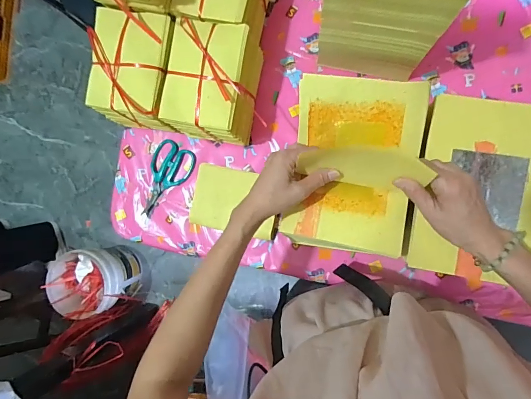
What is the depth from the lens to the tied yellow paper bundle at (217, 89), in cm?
57.5
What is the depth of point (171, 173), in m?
0.666
